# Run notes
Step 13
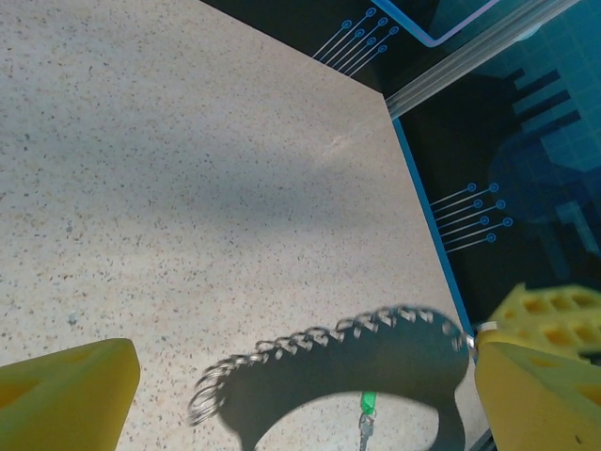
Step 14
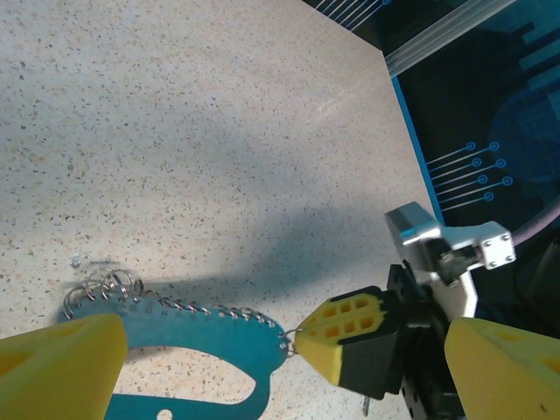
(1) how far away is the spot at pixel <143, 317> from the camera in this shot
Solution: 24.1 centimeters
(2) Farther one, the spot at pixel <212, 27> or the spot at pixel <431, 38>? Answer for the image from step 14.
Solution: The spot at pixel <431, 38>
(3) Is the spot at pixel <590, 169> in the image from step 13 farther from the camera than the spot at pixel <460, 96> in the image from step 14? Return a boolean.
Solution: False
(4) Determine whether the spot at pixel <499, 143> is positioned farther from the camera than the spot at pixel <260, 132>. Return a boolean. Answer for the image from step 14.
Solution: True
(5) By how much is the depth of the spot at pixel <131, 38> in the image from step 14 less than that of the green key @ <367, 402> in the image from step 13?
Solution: 12.3 centimeters
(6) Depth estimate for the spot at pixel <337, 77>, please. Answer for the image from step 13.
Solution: 71.6 centimeters
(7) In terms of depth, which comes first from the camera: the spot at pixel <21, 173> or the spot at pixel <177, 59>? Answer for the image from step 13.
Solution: The spot at pixel <21, 173>
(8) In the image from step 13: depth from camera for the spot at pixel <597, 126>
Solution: 61.0 centimeters
